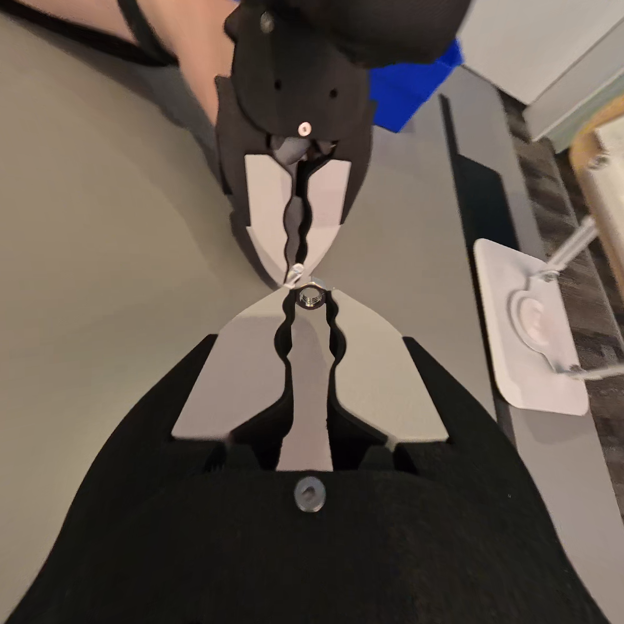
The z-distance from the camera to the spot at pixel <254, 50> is 119 mm.
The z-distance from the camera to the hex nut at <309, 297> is 139 mm.
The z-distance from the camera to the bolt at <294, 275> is 195 mm.
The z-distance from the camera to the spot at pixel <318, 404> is 221 mm.
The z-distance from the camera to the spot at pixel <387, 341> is 92 mm.
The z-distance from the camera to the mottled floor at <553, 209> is 2197 mm.
